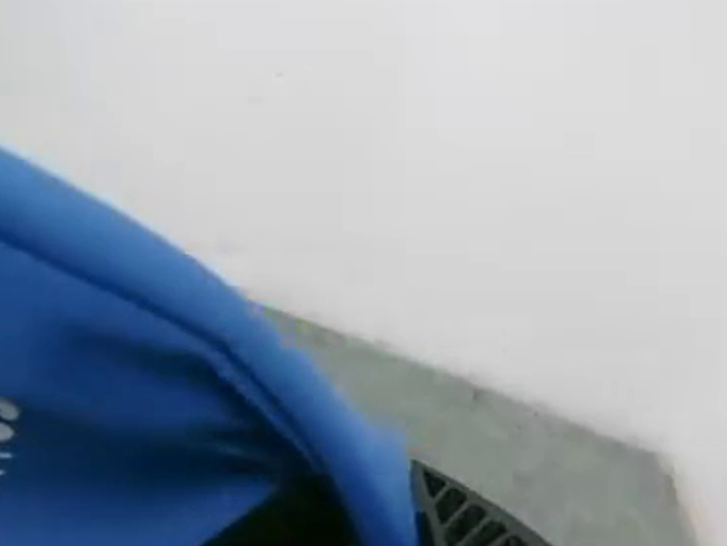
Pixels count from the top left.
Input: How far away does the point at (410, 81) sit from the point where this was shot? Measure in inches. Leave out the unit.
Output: 19.9
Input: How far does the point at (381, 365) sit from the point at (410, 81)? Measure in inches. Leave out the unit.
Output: 7.3
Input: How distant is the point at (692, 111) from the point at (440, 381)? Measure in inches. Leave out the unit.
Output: 9.4
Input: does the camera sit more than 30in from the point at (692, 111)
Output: nope
